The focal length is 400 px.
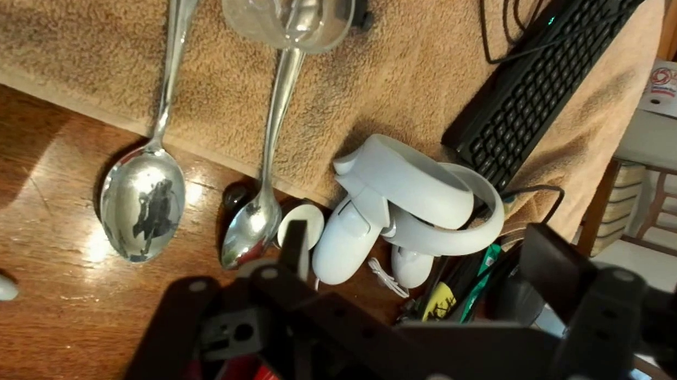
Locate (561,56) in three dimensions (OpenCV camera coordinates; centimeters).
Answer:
(24.3, -14.5, 43.7)

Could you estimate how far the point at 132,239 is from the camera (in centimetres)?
22.8

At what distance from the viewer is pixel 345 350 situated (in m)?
0.080

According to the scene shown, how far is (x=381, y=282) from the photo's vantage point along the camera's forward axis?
407 mm

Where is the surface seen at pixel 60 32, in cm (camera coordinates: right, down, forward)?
(-12.5, -7.1, 18.0)

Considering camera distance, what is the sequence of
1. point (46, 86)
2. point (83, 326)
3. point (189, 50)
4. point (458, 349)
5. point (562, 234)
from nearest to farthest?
point (458, 349)
point (46, 86)
point (189, 50)
point (83, 326)
point (562, 234)

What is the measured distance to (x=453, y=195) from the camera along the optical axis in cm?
26.9

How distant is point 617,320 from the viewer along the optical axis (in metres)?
0.089

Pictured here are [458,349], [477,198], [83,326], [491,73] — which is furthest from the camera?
[491,73]

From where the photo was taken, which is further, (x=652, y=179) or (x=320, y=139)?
(x=652, y=179)

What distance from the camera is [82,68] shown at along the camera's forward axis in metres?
0.190

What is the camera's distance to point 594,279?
0.116 metres

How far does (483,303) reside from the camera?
567 millimetres

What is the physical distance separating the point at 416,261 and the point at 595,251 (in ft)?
5.746

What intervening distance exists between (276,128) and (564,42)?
0.343 meters

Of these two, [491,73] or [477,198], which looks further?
[491,73]

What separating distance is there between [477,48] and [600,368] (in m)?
0.341

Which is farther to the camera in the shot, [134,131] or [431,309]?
[431,309]

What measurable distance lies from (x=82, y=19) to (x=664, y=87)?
2.485 metres

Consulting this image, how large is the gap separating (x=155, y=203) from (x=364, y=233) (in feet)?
0.507

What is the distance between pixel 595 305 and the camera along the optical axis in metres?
0.094

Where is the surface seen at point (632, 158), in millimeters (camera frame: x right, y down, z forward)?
(1412, -154, 1929)

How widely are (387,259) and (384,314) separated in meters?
0.075
